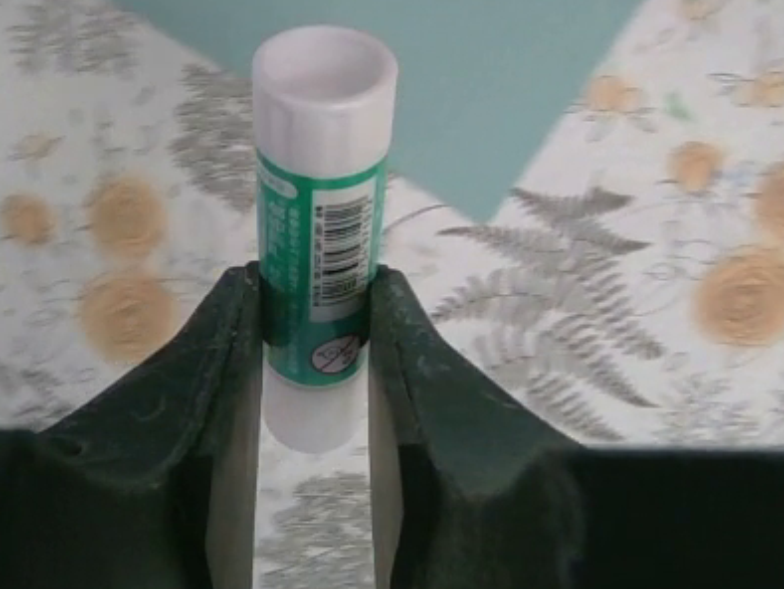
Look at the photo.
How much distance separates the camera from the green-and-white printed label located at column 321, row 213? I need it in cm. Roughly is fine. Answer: roughly 12 cm
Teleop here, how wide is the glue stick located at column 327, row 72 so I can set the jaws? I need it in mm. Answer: roughly 17 mm
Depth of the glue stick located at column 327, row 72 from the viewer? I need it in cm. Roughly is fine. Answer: roughly 11 cm
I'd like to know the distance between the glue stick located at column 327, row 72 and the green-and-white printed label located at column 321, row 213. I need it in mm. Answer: roughly 20 mm
